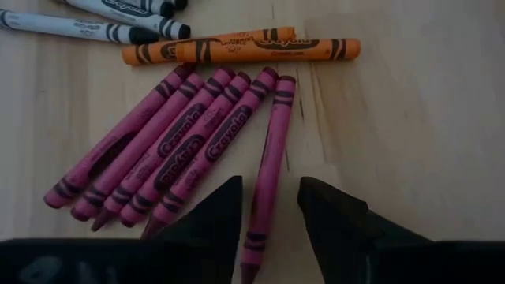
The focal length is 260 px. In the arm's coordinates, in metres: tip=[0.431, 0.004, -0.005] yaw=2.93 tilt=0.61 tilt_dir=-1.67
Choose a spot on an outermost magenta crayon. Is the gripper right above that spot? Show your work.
Outermost magenta crayon: at (267, 170)
Going straight down, the gripper lands at: (277, 188)
Gap right in the image ≈ -0.005 m
Gap up in the image ≈ 0.007 m
Image right, in the arm's axes = (cos(yaw), sin(yaw)) = (cos(2.93), sin(2.93)) = (-0.978, 0.210)
Image up, in the arm's axes = (-sin(yaw), cos(yaw)) = (-0.210, -0.978)
Move = gap right × image right + gap up × image up = -0.005 × (-0.978, 0.210) + 0.007 × (-0.210, -0.978) = (0.003, -0.008) m
New position = tip + move = (0.431, 0.004) + (0.003, -0.008) = (0.434, -0.004) m
Length of the move = √(0.003² + (-0.008)²) = 0.009 m
Lined up (within 0.02 m)? 0.009 < 0.02, so yes
